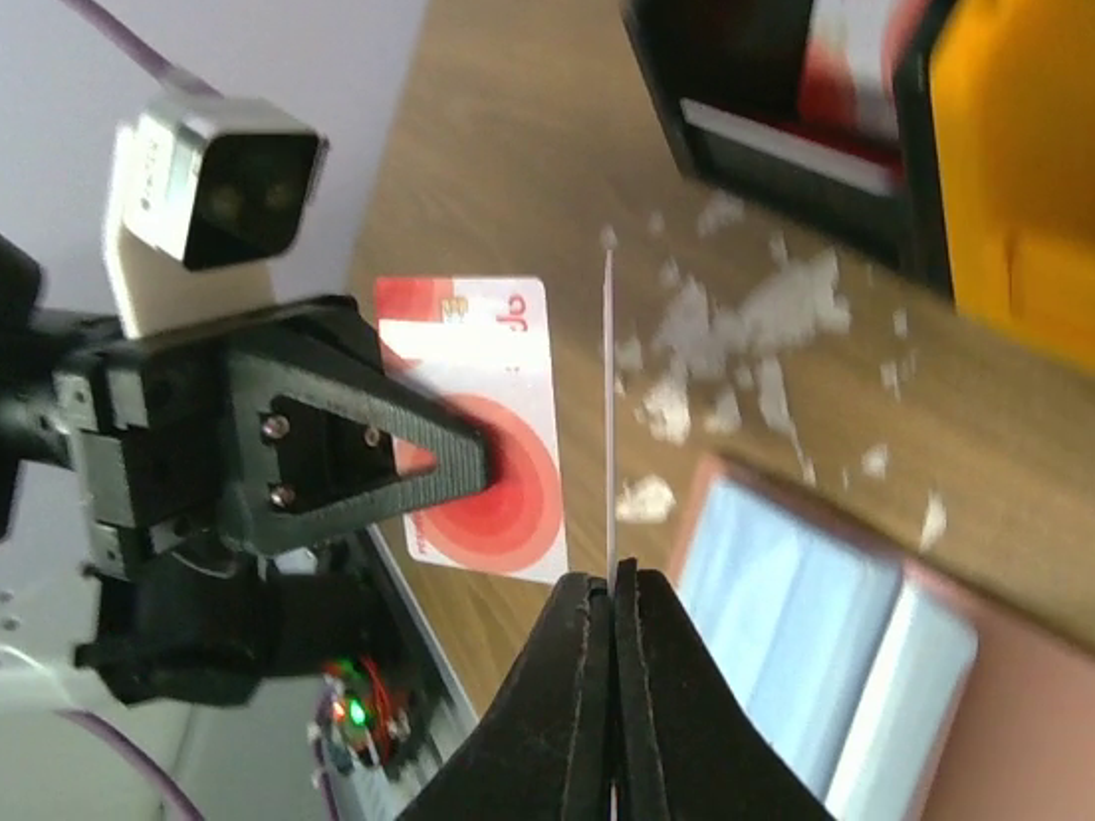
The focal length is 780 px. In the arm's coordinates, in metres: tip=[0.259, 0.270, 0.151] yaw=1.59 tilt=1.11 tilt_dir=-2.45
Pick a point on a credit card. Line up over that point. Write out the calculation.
Credit card: at (469, 340)
Where the gripper would land: (1093, 601)
Error right in the picture ~ -0.096 m
Error up in the picture ~ 0.068 m
Picture right, in the arm's axes = (cos(yaw), sin(yaw)) = (cos(1.59), sin(1.59)) = (-0.019, 1.000)
Picture up, in the arm's axes = (-sin(yaw), cos(yaw)) = (-1.000, -0.019)
Move = error right * picture right + error up * picture up = -0.096 * (-0.019, 1.000) + 0.068 * (-1.000, -0.019) = (-0.066, -0.097) m
New position = tip + move = (0.259, 0.270) + (-0.066, -0.097) = (0.193, 0.173) m
Length of the move = sqrt((-0.066)**2 + (-0.097)**2) = 0.117 m
Lined up before moving (within 0.02 m)? 0.117 >= 0.02, so no
